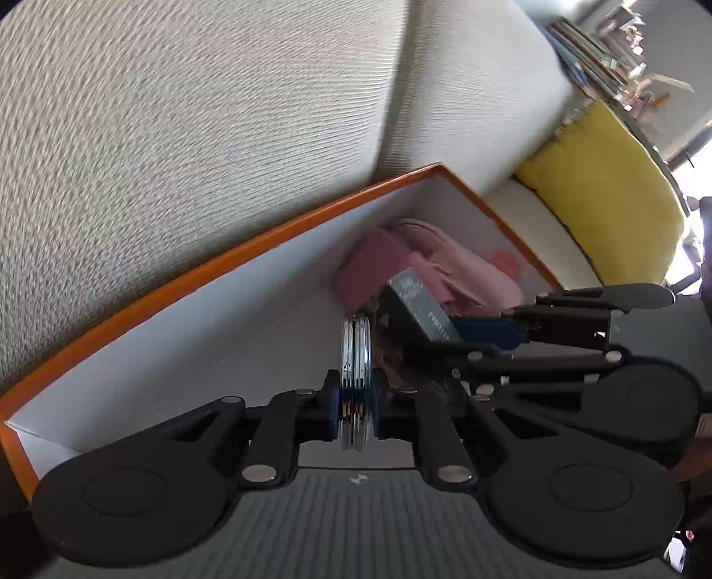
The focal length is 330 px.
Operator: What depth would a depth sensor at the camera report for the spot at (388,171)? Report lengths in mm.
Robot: Around 218 millimeters.
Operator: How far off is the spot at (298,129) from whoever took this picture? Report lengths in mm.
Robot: Around 128 millimeters.
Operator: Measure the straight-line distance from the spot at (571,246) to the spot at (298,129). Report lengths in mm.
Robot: Around 603 millimeters.
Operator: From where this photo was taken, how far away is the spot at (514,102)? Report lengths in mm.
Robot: Around 322 millimeters.
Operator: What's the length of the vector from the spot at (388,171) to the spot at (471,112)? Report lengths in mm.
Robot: Around 116 millimeters.
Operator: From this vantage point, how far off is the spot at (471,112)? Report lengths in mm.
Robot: Around 253 millimeters.
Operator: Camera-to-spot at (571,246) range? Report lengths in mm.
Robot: Around 548 millimeters.
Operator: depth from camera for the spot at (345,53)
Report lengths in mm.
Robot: Around 121 millimeters.
